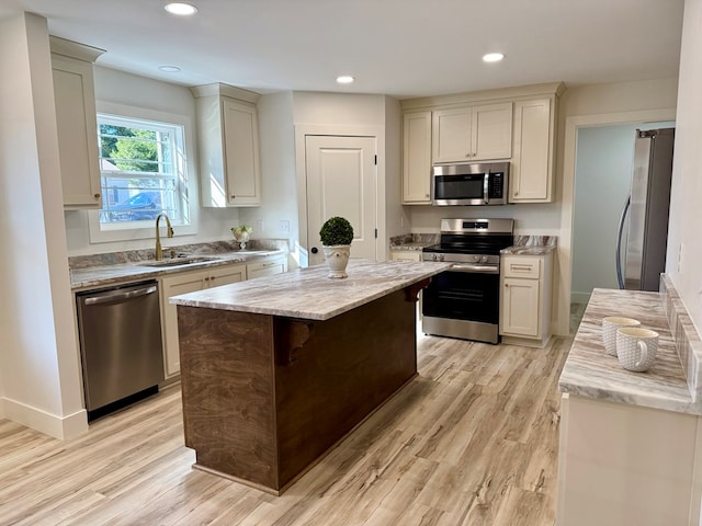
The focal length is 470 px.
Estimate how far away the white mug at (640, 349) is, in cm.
132.2
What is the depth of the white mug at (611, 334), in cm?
149.5
